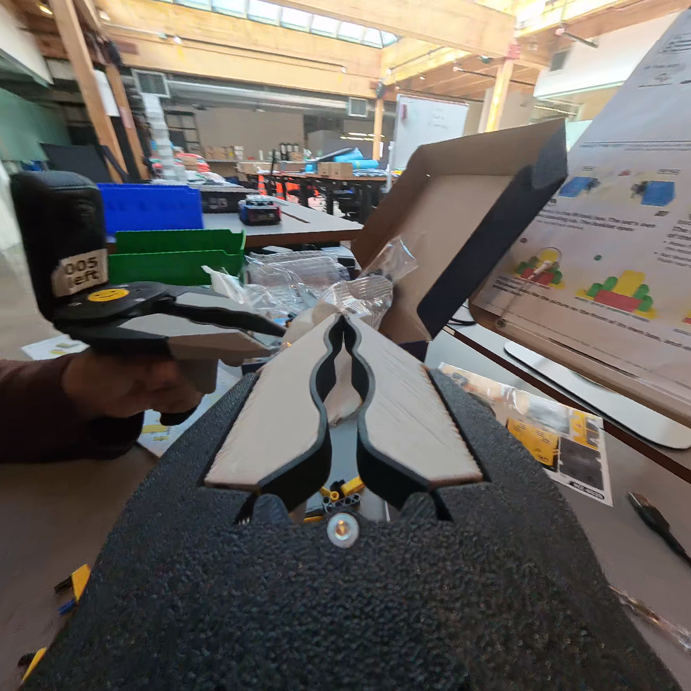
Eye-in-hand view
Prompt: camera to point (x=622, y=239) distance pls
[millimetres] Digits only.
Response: 317

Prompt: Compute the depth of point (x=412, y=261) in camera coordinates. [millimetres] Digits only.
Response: 401

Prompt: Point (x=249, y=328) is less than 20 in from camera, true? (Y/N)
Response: Y

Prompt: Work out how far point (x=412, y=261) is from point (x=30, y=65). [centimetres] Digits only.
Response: 799

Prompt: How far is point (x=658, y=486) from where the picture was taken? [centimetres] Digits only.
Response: 27

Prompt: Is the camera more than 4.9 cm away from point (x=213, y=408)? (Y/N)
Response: Y

